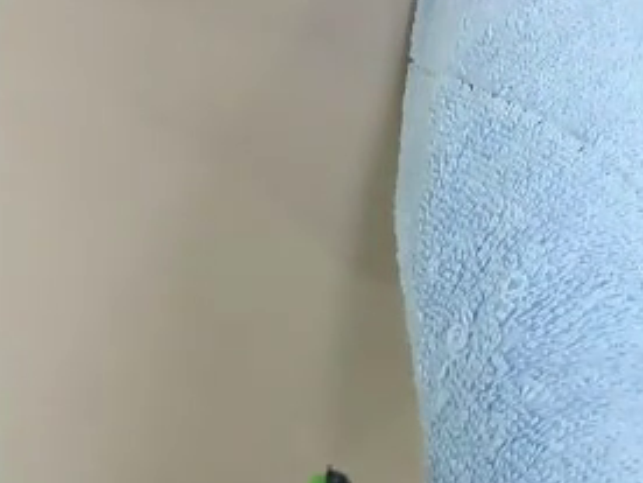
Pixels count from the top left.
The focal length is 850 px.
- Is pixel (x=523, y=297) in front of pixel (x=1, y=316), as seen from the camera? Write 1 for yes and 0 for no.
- 1
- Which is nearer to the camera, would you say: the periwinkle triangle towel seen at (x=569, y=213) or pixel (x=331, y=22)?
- the periwinkle triangle towel seen at (x=569, y=213)
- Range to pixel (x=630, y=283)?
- 12.3 centimetres
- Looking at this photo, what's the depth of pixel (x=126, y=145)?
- 27.6 centimetres
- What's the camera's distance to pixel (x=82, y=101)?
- 27.4 centimetres
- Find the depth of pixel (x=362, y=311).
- 28.4 centimetres
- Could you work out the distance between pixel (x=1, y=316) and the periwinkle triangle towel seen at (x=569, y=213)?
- 22.7 centimetres
